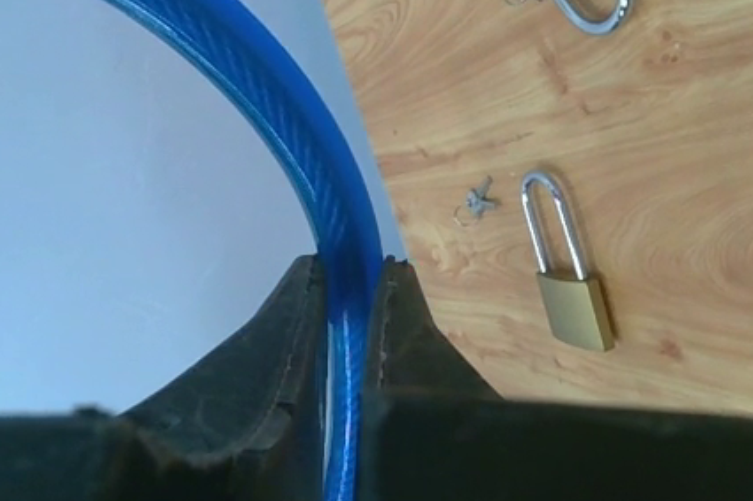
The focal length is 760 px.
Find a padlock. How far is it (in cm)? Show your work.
Position in the image: (571, 292)
Endpoints: (542, 172), (585, 347)
Size in the image = √((585 - 542)² + (347 - 172)²) = 180 px
True size ≈ 11.2 cm
Distance = focal length × true size / size in the image = 760 × 11.2 / 180 = 47.3 cm
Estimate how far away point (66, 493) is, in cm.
3.2
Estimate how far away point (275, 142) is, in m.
0.120
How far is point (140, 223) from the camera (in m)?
0.746
